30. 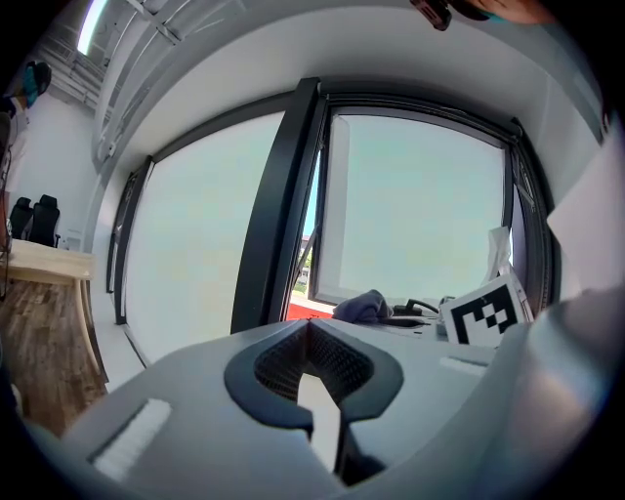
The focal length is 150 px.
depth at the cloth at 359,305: 19cm
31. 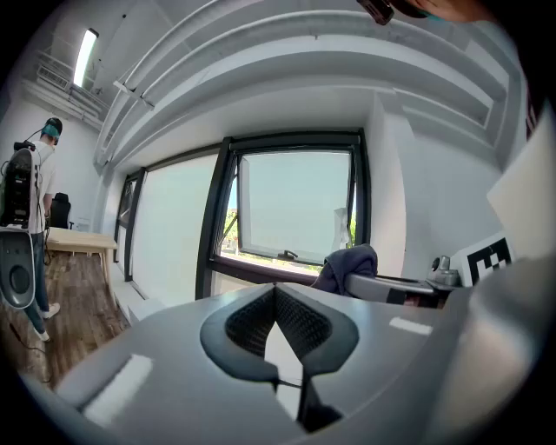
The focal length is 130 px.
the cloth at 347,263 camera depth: 14cm
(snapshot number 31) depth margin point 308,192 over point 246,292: 78cm
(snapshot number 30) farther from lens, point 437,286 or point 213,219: point 213,219
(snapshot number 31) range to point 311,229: 90cm
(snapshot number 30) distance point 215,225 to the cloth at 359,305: 63cm
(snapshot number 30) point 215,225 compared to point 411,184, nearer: point 411,184
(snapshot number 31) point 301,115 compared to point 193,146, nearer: point 301,115
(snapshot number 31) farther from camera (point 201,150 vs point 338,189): point 201,150
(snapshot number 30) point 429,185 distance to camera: 44cm
